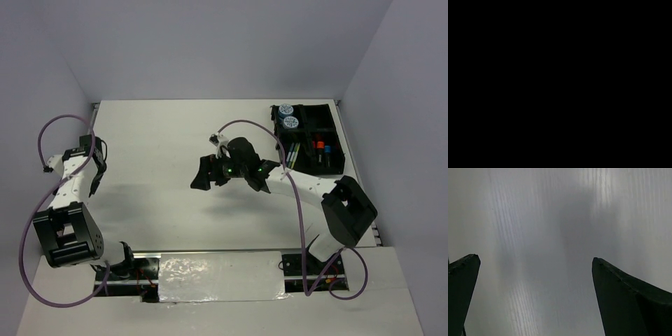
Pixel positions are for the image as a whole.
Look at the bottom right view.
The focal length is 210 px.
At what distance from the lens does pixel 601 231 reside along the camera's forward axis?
0.244 meters

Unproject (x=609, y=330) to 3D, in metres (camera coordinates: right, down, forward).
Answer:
(0.026, 0.041, 0.116)

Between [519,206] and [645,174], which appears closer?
[645,174]

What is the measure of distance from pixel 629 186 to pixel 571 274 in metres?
0.120

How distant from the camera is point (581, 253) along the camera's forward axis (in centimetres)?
25.3

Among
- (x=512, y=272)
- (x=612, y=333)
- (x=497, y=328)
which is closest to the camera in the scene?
(x=612, y=333)

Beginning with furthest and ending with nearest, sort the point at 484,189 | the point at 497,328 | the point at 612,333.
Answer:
the point at 497,328, the point at 484,189, the point at 612,333

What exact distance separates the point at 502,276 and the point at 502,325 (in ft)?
0.238

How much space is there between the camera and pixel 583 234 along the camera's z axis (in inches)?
9.71

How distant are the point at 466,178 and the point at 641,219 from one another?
0.212 metres

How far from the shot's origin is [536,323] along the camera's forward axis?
0.932 feet

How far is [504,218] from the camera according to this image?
0.252m

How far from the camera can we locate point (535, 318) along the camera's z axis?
0.282 m

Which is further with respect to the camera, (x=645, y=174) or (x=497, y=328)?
(x=497, y=328)

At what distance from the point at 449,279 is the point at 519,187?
6.46 inches

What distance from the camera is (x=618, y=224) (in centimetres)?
24.0

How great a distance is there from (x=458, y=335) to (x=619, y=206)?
19.6 cm

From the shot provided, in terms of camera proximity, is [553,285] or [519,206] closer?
[519,206]

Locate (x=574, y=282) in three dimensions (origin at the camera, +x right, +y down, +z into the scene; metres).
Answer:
(0.018, 0.037, 0.263)

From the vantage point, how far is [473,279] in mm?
139

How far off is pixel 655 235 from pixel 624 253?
0.125 ft

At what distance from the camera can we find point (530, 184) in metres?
0.238

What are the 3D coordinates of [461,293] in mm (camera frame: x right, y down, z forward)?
(-57, 24, 119)
